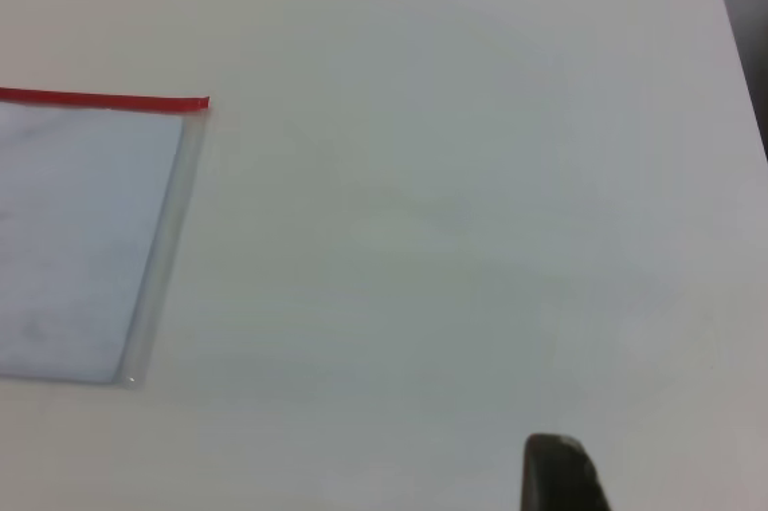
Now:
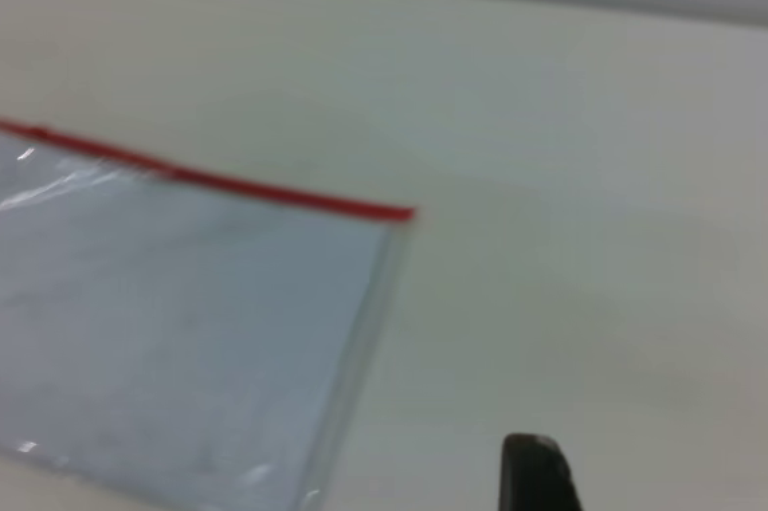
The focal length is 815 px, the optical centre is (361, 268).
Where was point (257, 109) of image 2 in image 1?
[46, 30]
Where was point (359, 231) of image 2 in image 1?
[158, 125]
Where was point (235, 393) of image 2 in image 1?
[53, 272]
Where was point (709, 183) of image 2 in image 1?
[456, 64]
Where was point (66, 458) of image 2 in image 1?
out of view
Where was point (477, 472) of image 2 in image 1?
[286, 305]
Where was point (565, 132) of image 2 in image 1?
[335, 33]
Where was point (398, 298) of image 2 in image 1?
[201, 177]
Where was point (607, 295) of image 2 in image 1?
[383, 156]
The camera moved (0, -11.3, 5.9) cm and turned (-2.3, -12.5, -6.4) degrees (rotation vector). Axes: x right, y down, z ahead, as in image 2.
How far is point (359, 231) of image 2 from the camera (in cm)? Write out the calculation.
In image 1: (158, 125)
Lens distortion: small
Without the rotation = (158, 125) rotated by (2.3, 12.5, 6.4) degrees = (357, 84)
Parallax in y = 84 - 231 = -147 px
Pixels from centre = 84 - 268 = -184 px
Depth = (focal length * move down - pixels from centre * move ahead) / parallax = (815 * (-11.3) - (-184) * 5.9) / (-147) = (-9209.5 - (-1085.6)) / (-147) = -8123.9 / (-147) = 55.3 cm
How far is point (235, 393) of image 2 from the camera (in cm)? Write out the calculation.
In image 1: (53, 272)
Lens distortion: small
Without the rotation = (53, 272) rotated by (2.3, 12.5, 6.4) degrees = (246, 217)
Parallax in y = 217 - 393 = -176 px
Pixels from centre = 217 - 268 = -51 px
Depth = (focal length * move down - pixels from centre * move ahead) / parallax = (815 * (-11.3) - (-51) * 5.9) / (-176) = (-9209.5 - (-300.9)) / (-176) = -8908.6 / (-176) = 50.6 cm
